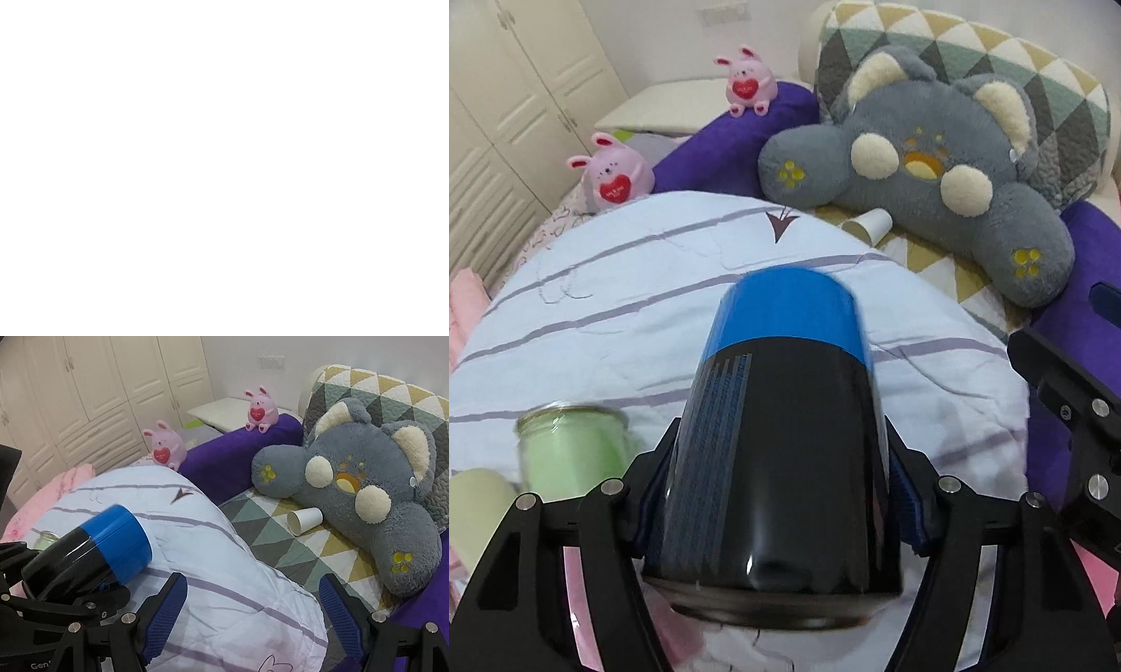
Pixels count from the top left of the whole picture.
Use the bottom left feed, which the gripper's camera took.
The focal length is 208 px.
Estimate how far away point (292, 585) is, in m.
0.229
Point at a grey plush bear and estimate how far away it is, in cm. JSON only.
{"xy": [357, 494], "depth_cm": 46.1}
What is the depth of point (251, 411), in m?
0.658
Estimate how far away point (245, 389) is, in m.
1.314
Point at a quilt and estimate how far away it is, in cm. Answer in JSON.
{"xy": [229, 595], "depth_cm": 16.0}
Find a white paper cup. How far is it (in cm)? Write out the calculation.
Location: (305, 519)
Edges: (303, 508), (306, 531)
Size in pixels = sqrt((306 - 303)^2 + (531 - 508)^2) = 23 px
Real size ≈ 6.3 cm
Distance from the camera = focal length * real size / size in pixels = 208 * 6.3 / 23 = 57.0 cm
